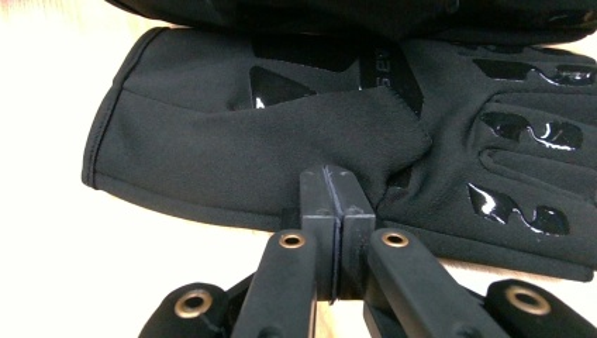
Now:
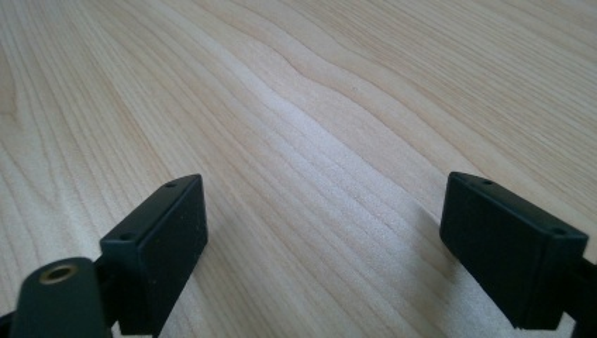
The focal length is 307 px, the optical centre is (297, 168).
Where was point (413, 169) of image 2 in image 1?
out of view
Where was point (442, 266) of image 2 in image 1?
out of view
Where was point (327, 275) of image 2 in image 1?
out of view
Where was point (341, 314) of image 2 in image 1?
out of view
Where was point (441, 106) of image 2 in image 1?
out of view
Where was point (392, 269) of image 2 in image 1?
out of view
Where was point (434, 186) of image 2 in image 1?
out of view
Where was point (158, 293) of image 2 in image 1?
on the gripper
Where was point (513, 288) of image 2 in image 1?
on the gripper
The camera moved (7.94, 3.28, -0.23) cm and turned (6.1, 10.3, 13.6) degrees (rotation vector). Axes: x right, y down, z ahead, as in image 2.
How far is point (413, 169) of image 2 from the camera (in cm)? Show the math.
Match in image 1: out of view, so can't triangulate
Depth ≈ 11.4 cm
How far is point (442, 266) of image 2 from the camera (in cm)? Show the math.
Match in image 1: out of view, so can't triangulate
Depth ≈ 9.7 cm
